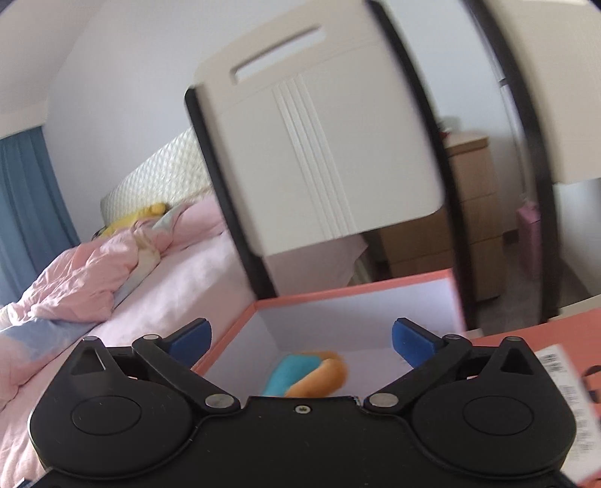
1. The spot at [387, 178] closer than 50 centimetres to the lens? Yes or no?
Yes.
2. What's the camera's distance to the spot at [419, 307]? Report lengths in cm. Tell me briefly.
The spot at [419, 307] is at a depth of 33.2 centimetres.
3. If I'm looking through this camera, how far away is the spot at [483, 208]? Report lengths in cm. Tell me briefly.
The spot at [483, 208] sits 69.7 centimetres from the camera.
